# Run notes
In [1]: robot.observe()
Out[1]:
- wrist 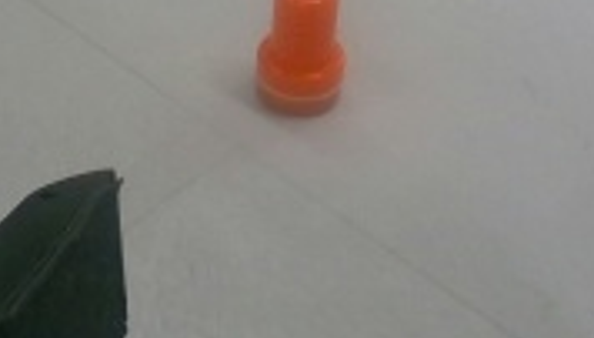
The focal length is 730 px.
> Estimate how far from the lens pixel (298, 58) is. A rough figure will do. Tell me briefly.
Maybe 20cm.
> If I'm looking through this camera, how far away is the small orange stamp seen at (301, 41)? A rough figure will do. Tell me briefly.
About 20cm.
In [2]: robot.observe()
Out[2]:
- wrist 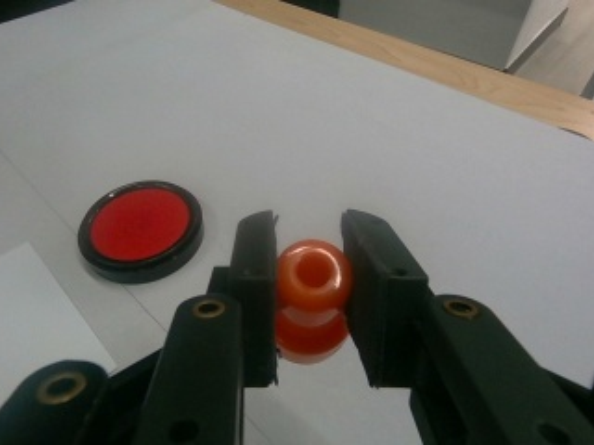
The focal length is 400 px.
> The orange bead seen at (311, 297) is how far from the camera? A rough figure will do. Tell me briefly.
Roughly 9cm from the viewpoint.
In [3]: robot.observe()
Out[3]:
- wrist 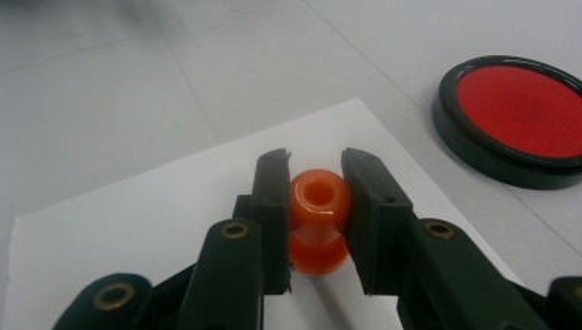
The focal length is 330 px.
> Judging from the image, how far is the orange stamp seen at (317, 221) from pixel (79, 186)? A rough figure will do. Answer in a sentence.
I'd say 10cm.
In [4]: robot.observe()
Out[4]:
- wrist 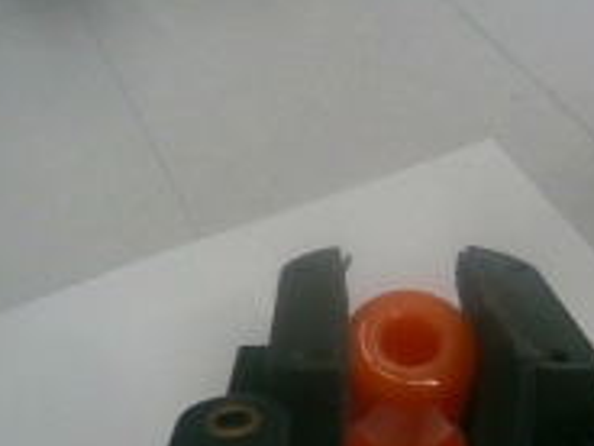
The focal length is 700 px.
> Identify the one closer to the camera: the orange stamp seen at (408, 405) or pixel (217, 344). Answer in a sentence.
That's the orange stamp seen at (408, 405).
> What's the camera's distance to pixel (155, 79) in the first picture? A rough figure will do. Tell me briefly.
Roughly 22cm from the viewpoint.
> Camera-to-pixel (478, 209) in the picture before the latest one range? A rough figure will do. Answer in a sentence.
The depth is 12cm.
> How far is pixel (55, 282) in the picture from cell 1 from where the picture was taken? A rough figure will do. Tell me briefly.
8cm or so.
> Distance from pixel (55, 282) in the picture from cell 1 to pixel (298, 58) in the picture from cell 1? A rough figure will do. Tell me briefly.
approx 14cm
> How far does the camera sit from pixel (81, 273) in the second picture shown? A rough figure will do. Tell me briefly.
Roughly 21cm.
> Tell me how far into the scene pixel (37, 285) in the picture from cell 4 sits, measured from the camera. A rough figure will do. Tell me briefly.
Depth: 14cm.
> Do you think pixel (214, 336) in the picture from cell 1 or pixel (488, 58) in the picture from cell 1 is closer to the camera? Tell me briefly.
Pixel (214, 336) in the picture from cell 1, it seems.
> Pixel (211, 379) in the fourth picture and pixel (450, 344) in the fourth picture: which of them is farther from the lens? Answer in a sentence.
Pixel (211, 379) in the fourth picture, it's more distant.
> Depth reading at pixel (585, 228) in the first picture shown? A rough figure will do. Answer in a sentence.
That's 19cm.
